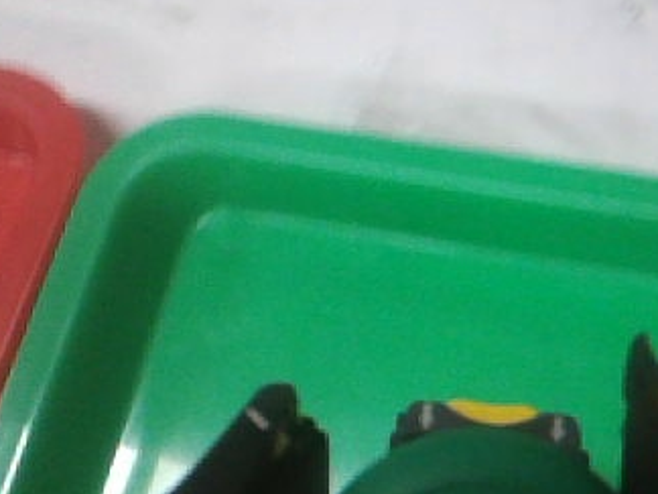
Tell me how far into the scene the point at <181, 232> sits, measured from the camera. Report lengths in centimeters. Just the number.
31.9
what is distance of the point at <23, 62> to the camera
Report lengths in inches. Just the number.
14.3
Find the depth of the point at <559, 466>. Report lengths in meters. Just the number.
0.093
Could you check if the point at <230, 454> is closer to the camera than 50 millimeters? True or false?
False
